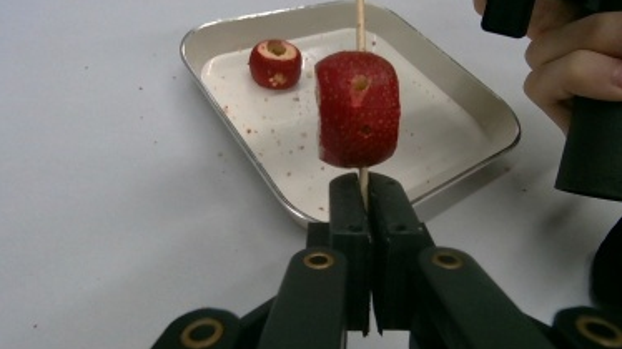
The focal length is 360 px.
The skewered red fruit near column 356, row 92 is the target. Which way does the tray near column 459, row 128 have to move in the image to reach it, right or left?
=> left
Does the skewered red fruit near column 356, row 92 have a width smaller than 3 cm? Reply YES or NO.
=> YES
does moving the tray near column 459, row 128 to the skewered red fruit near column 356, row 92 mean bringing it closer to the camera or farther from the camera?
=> closer
